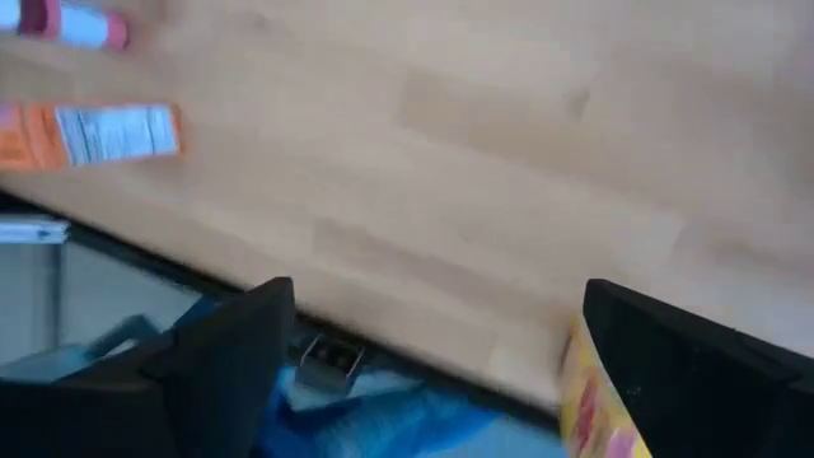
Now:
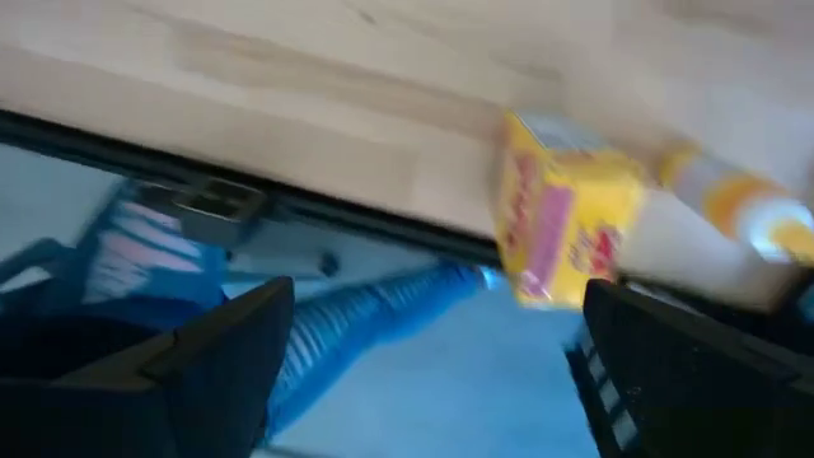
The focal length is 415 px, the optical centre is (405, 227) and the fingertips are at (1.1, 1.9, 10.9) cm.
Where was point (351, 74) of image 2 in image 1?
[446, 269]
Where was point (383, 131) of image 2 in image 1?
[467, 313]
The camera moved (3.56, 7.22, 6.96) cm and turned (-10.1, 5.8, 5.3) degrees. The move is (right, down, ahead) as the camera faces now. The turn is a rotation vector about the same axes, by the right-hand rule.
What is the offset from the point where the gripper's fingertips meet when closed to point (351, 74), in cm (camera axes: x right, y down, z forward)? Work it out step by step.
In image 1: (446, 269)
Lens distortion: small
Corrected for the turn = (446, 269) rotated by (10.1, -5.8, -5.3) degrees = (404, 194)
Disparity in y = 194 − 74 = 120 px
Pixels from centre = 194 − 227 = -33 px
Depth = (focal length × move down − pixels from centre × move ahead) ÷ disparity = (415 × 7.22 − (-33) × 6.96) ÷ 120 = (2996.3 − (-229.68)) ÷ 120 = 3225.98 ÷ 120 = 26.9 cm
Right of the camera = (x − centre x) × depth ÷ focal length = (351 − 405) × 26.9 ÷ 415 = -3.5 cm
Down from the camera = (y − centre y) × depth ÷ focal length = (74 − 227) × 26.9 ÷ 415 = -9.9 cm
From the fingertips = (right, down, depth) − fingertips = (-3.5, -9.9, 26.9) − (1.1, 1.9, 10.9) = (-4.6, -11.8, 16.0) cm
Between the fingers? no
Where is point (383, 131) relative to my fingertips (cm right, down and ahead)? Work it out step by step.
In image 1: (467, 313)
Lens distortion: small
Corrected for the turn = (467, 313) rotated by (10.1, -5.8, -5.3) degrees = (428, 234)
Disparity in y = 234 − 131 = 103 px
Pixels from centre = 234 − 227 = 7 px
Depth = (focal length × move down − pixels from centre × move ahead) ÷ disparity = (415 × 7.22 − 7 × 6.96) ÷ 103 = (2996.3 − 48.72) ÷ 103 = 2947.58 ÷ 103 = 28.6 cm
Right of the camera = (x − centre x) × depth ÷ focal length = (383 − 405) × 28.6 ÷ 415 = -1.5 cm
Down from the camera = (y − centre y) × depth ÷ focal length = (131 − 227) × 28.6 ÷ 415 = -6.6 cm
From the fingertips = (right, down, depth) − fingertips = (-1.5, -6.6, 28.6) − (1.1, 1.9, 10.9) = (-2.6, -8.5, 17.7) cm
Between the fingers? no
